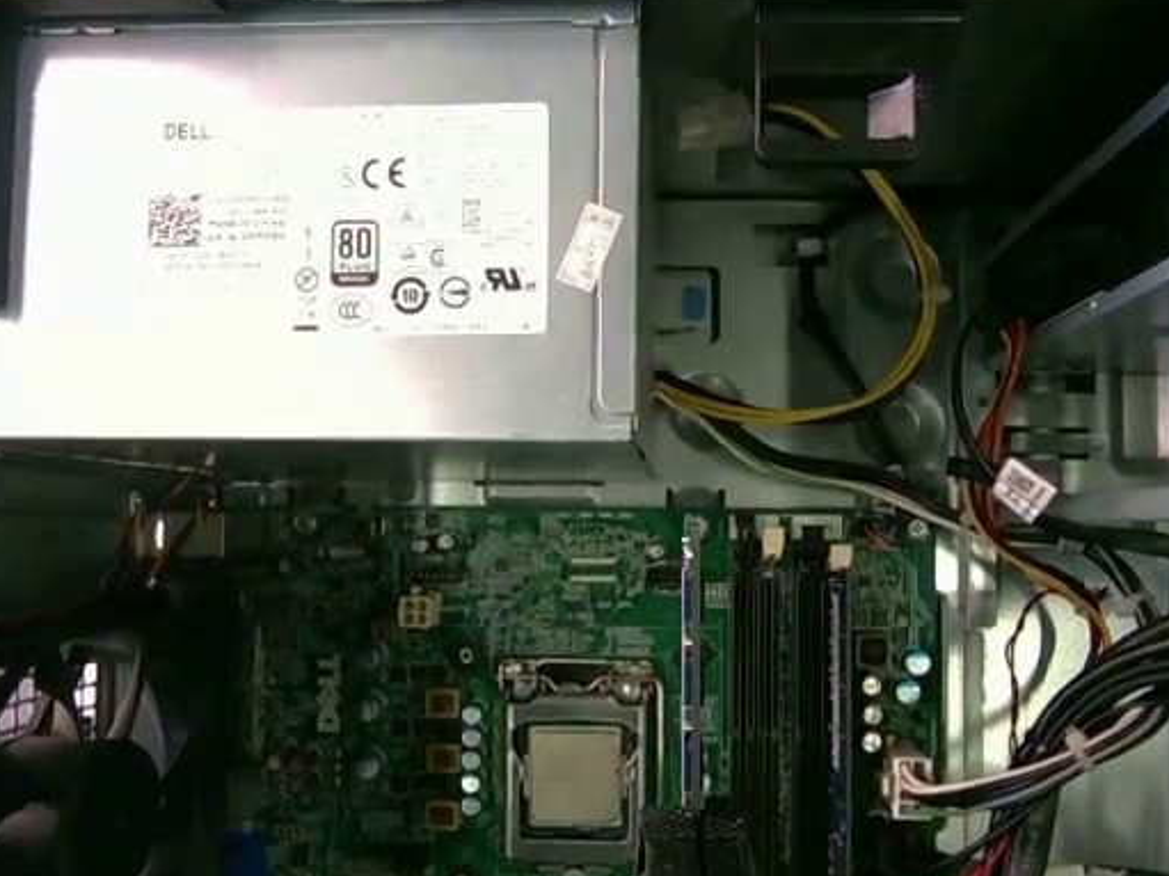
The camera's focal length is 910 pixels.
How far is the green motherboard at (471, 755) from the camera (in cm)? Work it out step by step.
True size ≈ 20.7 cm
Edges: (248, 754), (880, 758)
Size in pixels = √((880 - 248)² + (758 - 754)²) = 632 px
Distance = focal length · true size / size in pixels = 910 · 20.7 / 632 = 29.8 cm
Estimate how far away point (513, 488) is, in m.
0.306
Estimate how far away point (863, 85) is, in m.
0.166
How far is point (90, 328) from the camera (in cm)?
16.7
